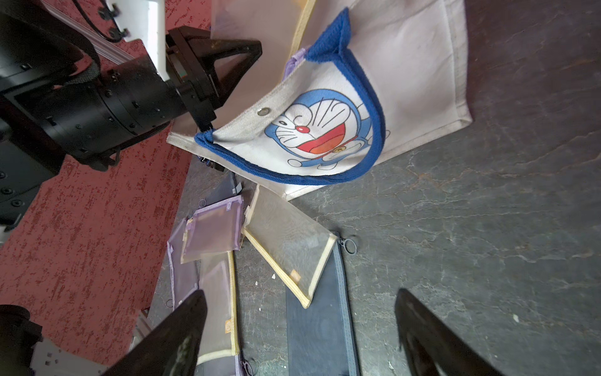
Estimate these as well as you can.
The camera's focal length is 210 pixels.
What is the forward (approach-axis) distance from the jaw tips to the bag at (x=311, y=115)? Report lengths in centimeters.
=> 17.2
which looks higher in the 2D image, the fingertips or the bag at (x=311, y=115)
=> the bag at (x=311, y=115)
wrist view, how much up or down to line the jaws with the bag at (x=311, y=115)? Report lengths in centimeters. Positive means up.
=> +4.8
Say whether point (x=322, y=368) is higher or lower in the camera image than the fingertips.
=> lower
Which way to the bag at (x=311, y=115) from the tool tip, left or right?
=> right
